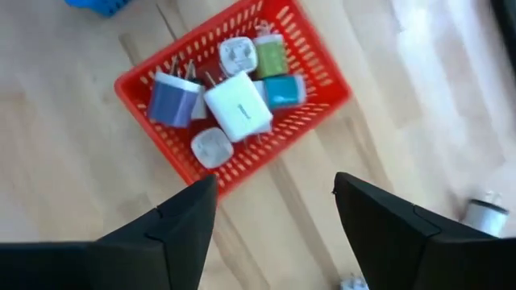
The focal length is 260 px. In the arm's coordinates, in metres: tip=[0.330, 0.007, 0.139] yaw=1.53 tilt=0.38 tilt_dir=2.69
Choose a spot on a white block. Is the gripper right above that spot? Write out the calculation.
White block: at (239, 109)
Going straight down, the gripper lands at: (251, 167)
Gap right in the picture ≈ -0.010 m
Gap up in the picture ≈ 0.046 m
Picture right, in the arm's axes = (cos(yaw), sin(yaw)) = (cos(1.53), sin(1.53)) = (0.041, 0.999)
Picture up, in the arm's axes = (-sin(yaw), cos(yaw)) = (-0.999, 0.041)
Move = gap right × picture right + gap up × picture up = -0.010 × (0.041, 0.999) + 0.046 × (-0.999, 0.041) = (-0.046, -0.008) m
Target = tip + move = (0.330, 0.007) + (-0.046, -0.008) = (0.284, -0.001) m
Distance to move = √((-0.046)² + (-0.008)²) = 0.047 m
Lined up (within 0.02 m)? 0.047 ≥ 0.02, so no
